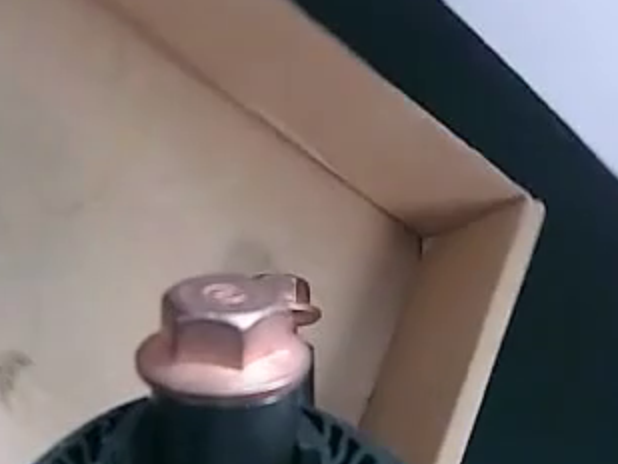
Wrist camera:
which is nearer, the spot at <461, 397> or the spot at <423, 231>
the spot at <461, 397>
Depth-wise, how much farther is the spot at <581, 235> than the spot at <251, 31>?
67mm
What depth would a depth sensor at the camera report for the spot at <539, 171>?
290mm
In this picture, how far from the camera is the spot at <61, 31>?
219mm
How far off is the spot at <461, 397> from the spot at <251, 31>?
101mm
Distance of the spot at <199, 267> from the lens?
217mm
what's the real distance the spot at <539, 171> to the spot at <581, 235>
25mm
